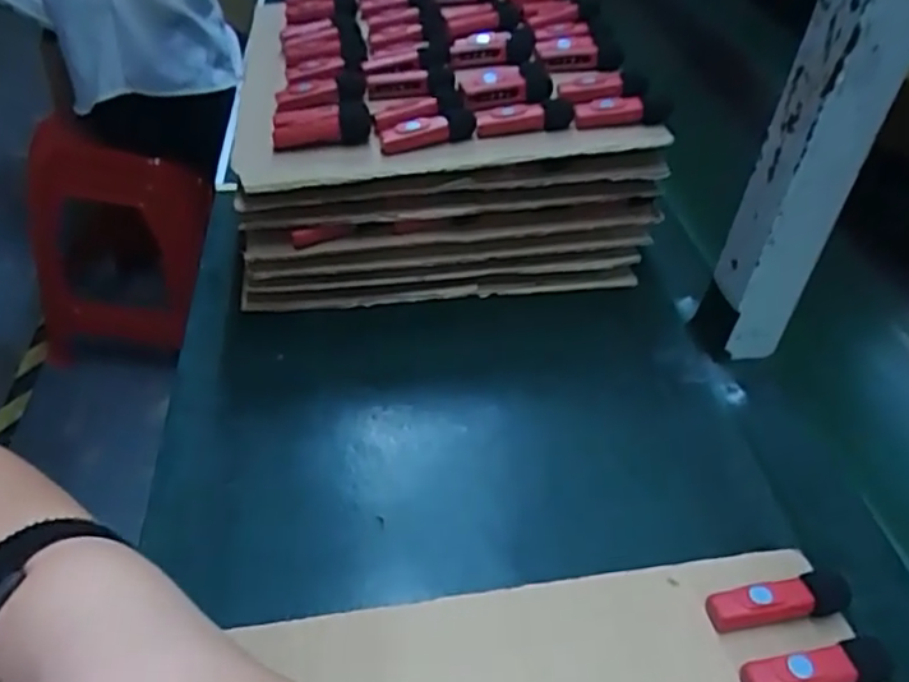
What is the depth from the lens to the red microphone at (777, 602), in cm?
34.1
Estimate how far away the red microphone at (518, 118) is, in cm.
50.2
